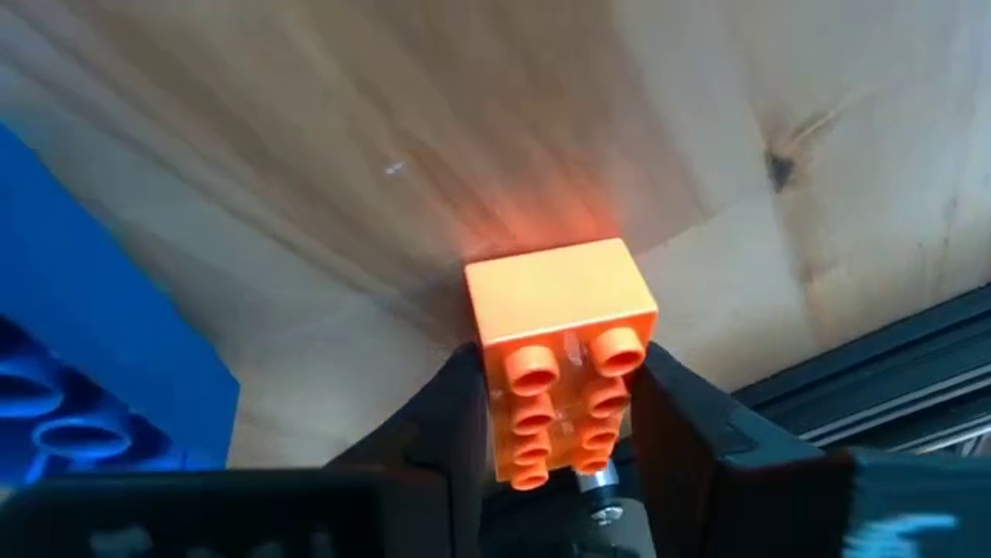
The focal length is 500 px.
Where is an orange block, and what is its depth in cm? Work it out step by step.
Position in the image: (562, 301)
Edges: (486, 377), (643, 352)
Apparent size = sqrt((643 - 486)**2 + (377 - 352)**2) = 159 px
True size ~ 2.9 cm
Distance from the camera = focal length * true size / apparent size = 500 * 2.9 / 159 = 9.1 cm
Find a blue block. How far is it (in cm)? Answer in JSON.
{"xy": [118, 386], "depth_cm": 6.9}
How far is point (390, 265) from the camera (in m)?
0.102
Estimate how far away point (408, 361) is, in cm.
12.9
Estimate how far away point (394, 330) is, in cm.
11.9
